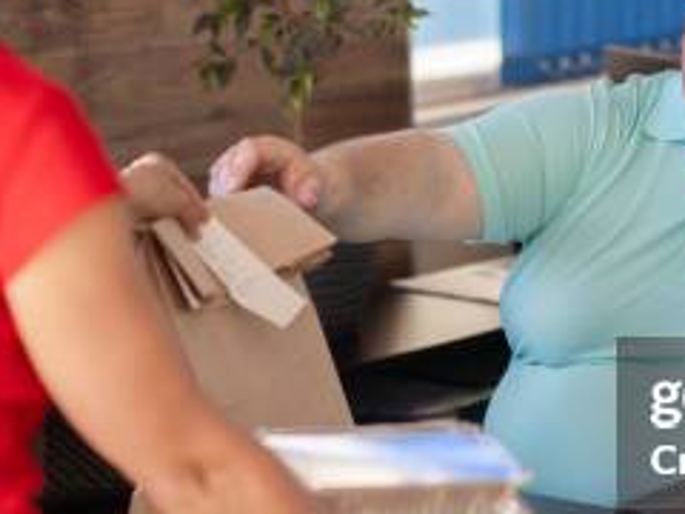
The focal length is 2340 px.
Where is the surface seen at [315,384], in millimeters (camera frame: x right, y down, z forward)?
(-26, 124, 2283)

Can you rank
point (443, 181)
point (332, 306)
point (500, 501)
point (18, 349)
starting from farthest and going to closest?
point (332, 306), point (443, 181), point (500, 501), point (18, 349)

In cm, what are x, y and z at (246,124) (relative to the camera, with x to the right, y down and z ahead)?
(-16, -23, 401)

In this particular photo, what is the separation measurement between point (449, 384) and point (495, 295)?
38 cm

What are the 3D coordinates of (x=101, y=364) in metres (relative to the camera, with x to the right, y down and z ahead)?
(-0.14, 0.06, 1.39)

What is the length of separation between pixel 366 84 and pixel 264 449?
285 cm

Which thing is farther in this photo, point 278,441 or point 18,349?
point 278,441

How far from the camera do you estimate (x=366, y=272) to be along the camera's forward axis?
12.2 ft

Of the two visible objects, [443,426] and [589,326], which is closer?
[443,426]

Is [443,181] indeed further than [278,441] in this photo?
Yes

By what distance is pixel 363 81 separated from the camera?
4304 mm

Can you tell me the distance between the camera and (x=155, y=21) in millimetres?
3838

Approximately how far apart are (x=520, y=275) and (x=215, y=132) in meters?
1.36

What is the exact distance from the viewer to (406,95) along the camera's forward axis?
440 cm

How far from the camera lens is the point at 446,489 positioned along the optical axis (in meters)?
1.72

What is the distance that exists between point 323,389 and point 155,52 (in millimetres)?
1645

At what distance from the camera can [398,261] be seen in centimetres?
436

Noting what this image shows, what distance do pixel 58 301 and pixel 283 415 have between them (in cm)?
89

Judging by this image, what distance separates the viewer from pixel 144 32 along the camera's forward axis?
3818mm

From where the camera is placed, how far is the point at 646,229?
2.62 meters

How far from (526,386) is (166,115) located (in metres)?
1.37

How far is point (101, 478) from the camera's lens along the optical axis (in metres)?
2.54

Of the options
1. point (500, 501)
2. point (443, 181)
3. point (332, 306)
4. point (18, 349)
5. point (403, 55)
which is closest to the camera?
point (18, 349)
